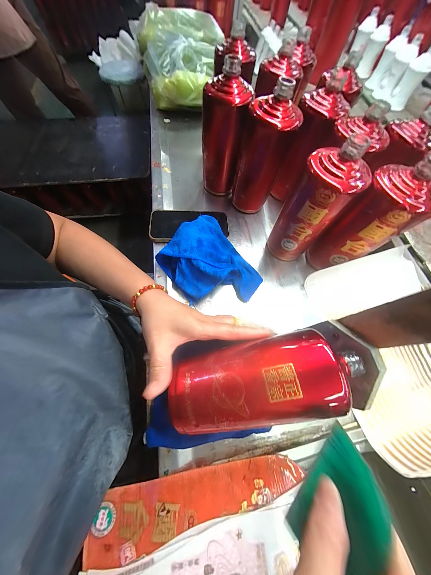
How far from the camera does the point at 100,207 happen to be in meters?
1.008

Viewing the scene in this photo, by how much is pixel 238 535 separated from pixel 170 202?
1.723 feet

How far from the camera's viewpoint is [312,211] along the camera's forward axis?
0.249m

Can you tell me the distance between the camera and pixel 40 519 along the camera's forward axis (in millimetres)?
145

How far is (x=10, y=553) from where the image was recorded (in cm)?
12.7

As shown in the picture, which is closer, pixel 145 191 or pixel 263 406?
pixel 263 406

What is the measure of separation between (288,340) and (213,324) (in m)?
0.085

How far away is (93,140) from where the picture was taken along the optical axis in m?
0.991

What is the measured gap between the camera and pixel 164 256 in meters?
0.315

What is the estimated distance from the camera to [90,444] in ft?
0.671

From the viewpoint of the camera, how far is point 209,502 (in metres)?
0.213

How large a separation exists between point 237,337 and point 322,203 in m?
0.203

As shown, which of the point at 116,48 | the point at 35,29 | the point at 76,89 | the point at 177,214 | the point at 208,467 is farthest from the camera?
the point at 116,48

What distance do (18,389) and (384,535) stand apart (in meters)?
0.274

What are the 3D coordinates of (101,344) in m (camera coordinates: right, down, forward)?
(-0.137, 0.069, 0.217)

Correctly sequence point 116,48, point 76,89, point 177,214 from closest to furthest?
point 177,214, point 76,89, point 116,48

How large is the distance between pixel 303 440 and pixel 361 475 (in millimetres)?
147

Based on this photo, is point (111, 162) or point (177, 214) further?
point (111, 162)

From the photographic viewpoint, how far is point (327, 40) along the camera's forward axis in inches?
20.86

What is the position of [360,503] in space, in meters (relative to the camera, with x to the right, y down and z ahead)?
(0.097, 0.144, 0.121)

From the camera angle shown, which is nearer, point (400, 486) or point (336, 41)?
point (400, 486)

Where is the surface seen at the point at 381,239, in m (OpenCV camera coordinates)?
(0.232, -0.067, 0.253)

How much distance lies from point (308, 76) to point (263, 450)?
0.723 metres
